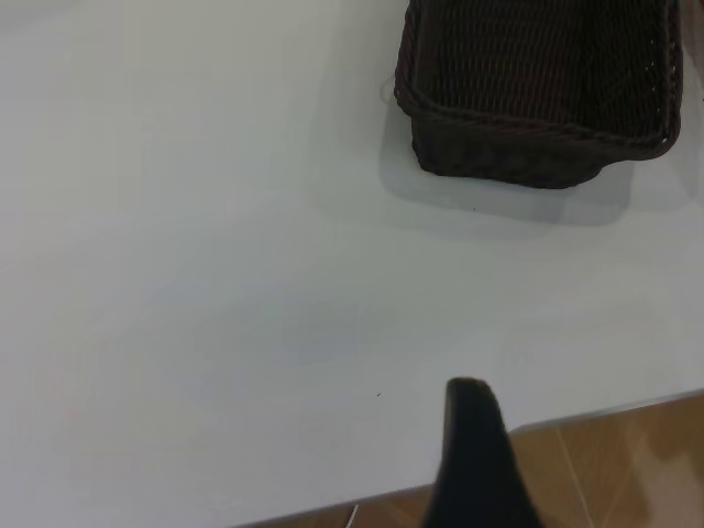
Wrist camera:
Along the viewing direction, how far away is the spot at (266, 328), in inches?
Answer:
20.0 inches
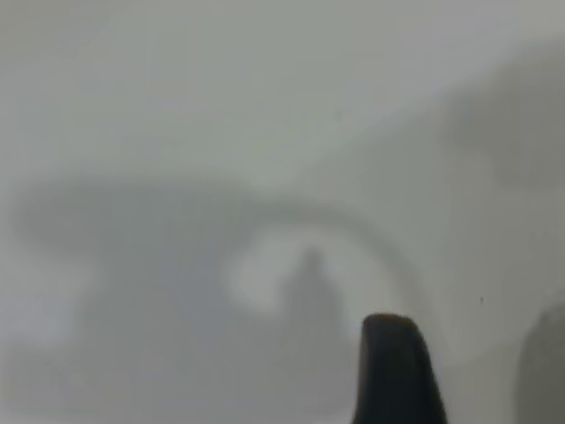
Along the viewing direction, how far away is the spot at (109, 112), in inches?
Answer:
14.5 inches
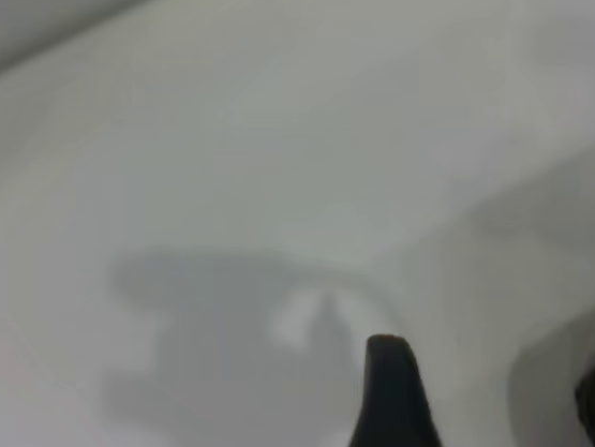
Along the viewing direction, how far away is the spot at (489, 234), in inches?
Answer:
15.6 inches
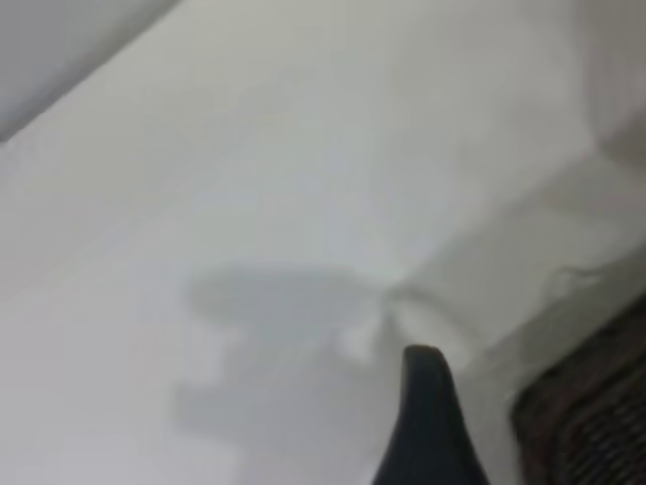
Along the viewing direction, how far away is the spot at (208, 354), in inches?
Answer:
14.3 inches
